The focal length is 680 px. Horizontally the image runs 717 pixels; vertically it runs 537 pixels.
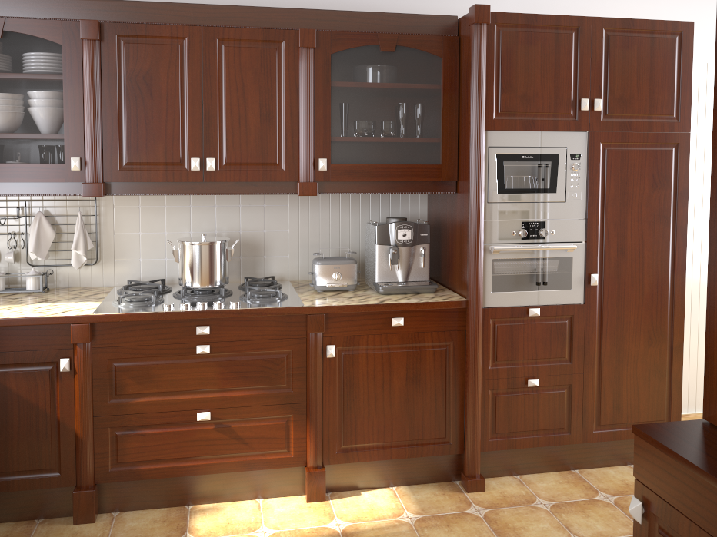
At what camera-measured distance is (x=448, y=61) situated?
9.45 feet

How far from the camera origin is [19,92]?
8.42 feet

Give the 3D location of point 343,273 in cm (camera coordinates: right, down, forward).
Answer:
(-7, 2, 304)

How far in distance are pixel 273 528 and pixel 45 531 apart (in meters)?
0.86

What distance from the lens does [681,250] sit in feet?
10.2

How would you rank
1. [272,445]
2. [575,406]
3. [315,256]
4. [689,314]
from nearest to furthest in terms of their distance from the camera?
[272,445], [575,406], [315,256], [689,314]

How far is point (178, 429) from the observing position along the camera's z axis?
109 inches

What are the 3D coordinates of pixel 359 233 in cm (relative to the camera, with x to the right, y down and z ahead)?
(1, -17, 339)

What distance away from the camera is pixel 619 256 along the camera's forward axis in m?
3.05

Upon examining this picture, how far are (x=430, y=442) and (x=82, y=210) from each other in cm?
188

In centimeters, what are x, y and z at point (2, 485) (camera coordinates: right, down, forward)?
(-135, 82, 267)

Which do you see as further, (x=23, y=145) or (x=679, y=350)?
(x=679, y=350)

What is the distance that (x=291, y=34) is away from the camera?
2.73m

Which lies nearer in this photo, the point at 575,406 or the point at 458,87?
the point at 458,87

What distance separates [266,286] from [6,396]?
3.68 feet

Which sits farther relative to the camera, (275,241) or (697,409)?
(697,409)

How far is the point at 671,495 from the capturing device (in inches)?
58.4

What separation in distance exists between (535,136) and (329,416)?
1.47 meters

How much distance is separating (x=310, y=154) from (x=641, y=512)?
5.89 ft

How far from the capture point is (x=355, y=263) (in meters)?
3.06

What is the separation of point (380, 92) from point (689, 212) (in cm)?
200

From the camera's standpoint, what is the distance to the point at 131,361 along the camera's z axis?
270 centimetres

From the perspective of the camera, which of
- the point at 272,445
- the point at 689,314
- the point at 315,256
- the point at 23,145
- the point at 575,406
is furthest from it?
the point at 689,314
